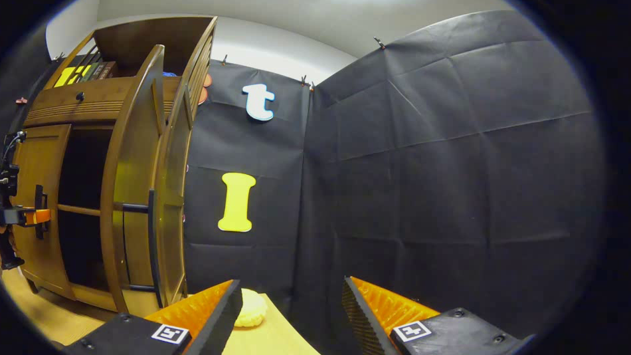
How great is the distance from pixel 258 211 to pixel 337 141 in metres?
0.571

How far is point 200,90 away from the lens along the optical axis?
31.45 inches

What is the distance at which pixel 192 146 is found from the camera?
0.906 meters

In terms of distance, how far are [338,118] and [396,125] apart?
15.07 inches

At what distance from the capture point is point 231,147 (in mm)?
1027

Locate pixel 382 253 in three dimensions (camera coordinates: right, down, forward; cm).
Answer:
(25.3, 30.9, 70.7)

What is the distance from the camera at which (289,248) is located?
3.671 ft

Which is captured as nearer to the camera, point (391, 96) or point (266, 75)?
point (391, 96)

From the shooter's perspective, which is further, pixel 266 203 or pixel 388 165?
pixel 266 203

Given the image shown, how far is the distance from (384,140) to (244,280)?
101.7 cm

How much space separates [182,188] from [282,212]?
581 millimetres

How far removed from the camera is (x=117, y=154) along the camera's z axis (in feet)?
0.383

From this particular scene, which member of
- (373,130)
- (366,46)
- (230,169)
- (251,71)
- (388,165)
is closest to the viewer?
(388,165)

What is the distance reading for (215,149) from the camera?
3.203 feet

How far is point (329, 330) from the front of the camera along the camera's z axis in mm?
798

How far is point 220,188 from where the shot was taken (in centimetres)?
96.6

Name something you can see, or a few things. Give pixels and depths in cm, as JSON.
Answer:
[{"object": "booth wall", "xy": [448, 159], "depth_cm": 58.4}]

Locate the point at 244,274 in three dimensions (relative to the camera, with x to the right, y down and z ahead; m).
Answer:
(-0.360, 0.573, 0.959)
